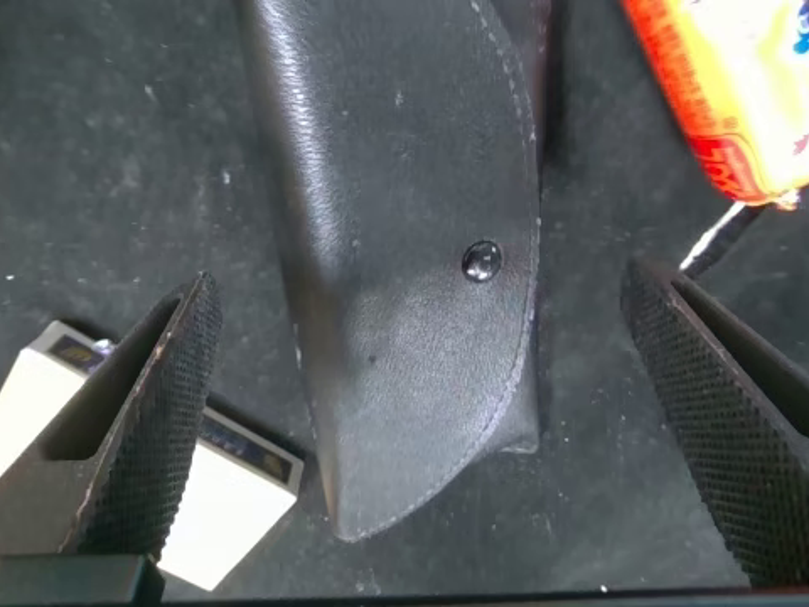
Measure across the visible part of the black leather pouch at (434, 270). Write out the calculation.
True size ≈ 5.9 cm
Opposite edges: (283, 270), (536, 270)
Apparent size = 536 - 283 = 253 px
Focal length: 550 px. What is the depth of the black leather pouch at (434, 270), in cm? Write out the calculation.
Distance from the camera = focal length × true size / apparent size = 550 × 5.9 / 253 = 12.8 cm
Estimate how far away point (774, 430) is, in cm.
7.4
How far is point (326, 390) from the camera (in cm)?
13.5
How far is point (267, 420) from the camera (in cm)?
18.8
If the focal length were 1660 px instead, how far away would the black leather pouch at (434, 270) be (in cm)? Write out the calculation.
Distance from the camera = focal length × true size / apparent size = 1660 × 5.9 / 253 = 38.7 cm
